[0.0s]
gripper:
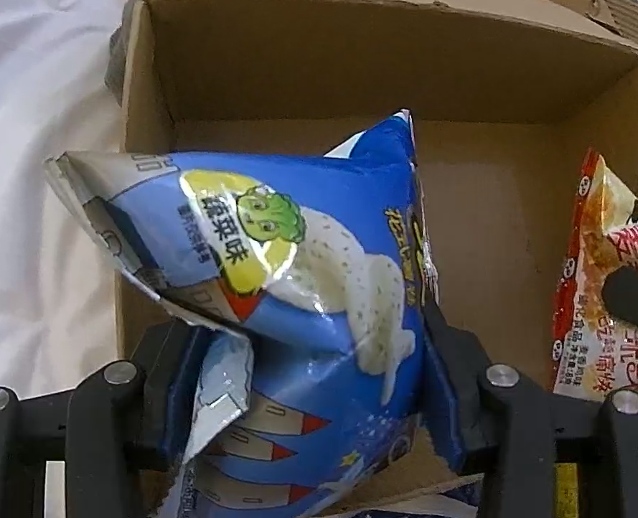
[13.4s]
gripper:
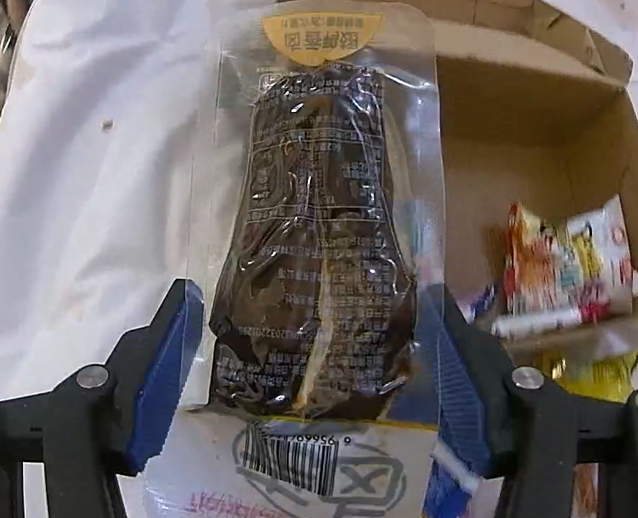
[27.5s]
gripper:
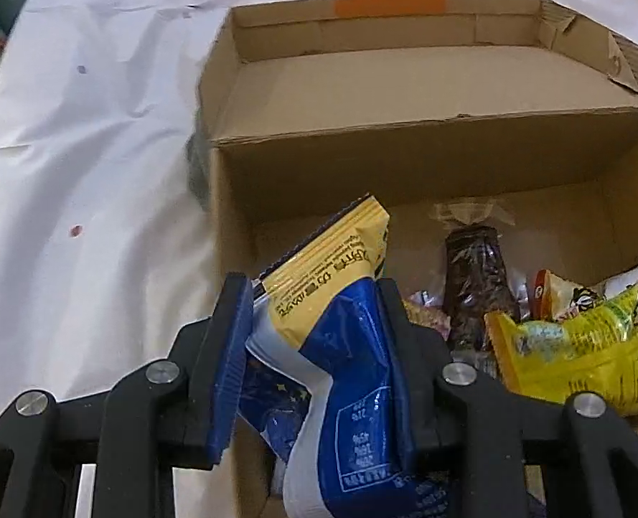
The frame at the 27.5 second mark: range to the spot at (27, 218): 30.2 cm
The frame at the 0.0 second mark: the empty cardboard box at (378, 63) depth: 19.6 cm
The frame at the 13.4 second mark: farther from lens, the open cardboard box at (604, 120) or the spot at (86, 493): The open cardboard box at (604, 120)
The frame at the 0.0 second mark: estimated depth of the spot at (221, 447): 8.1 cm
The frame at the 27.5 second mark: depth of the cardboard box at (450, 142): 22.2 cm
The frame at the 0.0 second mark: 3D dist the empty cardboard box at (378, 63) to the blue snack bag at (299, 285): 15.9 cm
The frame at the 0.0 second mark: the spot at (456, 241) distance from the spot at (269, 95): 13.5 cm
